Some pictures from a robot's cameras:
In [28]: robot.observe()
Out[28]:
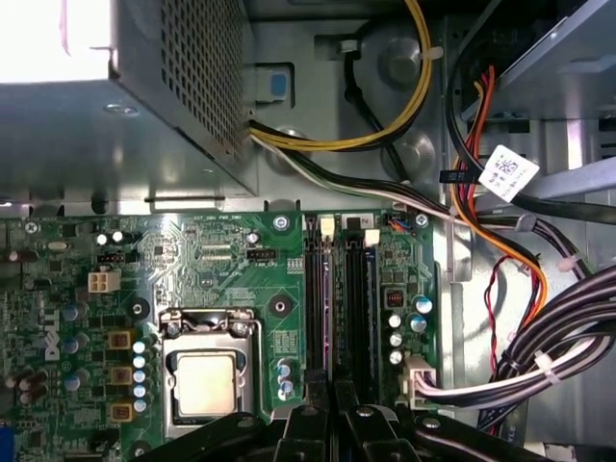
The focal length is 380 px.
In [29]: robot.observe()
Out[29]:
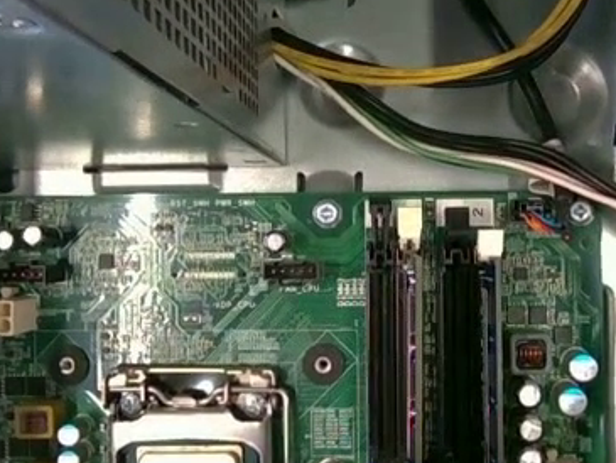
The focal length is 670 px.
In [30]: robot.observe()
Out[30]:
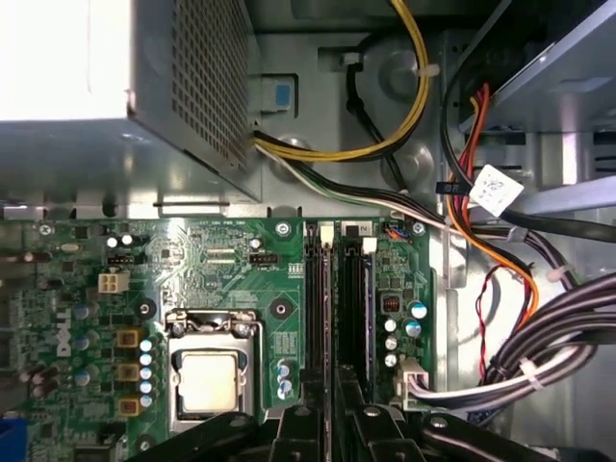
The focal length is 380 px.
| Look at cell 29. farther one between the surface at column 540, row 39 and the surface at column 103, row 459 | surface at column 103, row 459 |
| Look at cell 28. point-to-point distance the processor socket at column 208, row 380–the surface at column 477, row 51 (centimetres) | 19 |
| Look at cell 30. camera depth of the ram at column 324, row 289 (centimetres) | 19 |
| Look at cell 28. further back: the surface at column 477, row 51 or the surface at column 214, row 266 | surface at column 214, row 266 |
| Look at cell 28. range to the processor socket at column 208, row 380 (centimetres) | 19 |
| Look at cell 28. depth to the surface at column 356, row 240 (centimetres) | 19 |
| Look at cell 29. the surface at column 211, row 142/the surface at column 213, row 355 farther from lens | surface at column 213, row 355 |
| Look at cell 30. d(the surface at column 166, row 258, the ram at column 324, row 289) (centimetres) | 9 |
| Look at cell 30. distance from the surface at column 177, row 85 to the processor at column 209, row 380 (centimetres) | 16 |
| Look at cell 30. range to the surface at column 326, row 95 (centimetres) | 22 |
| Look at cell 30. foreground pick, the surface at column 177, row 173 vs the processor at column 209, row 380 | surface at column 177, row 173 |
